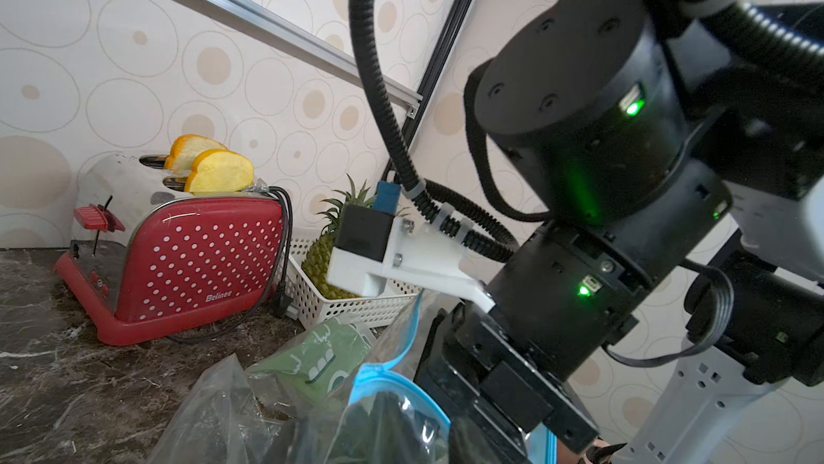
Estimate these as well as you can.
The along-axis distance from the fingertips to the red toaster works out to 31 centimeters.
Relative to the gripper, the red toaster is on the left.
